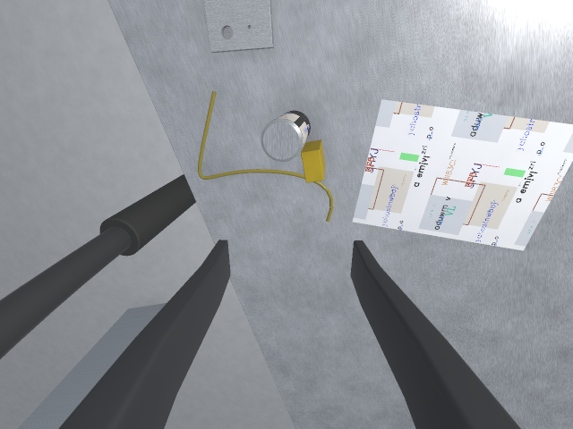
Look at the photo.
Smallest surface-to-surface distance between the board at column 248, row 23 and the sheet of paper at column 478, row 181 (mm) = 180mm
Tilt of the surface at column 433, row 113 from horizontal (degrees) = 0 degrees
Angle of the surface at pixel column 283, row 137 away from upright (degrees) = 90 degrees
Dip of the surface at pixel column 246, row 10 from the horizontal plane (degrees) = 0 degrees
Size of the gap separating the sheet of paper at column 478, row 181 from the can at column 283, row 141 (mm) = 101mm
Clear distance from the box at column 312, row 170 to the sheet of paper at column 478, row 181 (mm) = 66mm
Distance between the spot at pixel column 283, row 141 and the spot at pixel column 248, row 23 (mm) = 201mm
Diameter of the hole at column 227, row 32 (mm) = 18mm
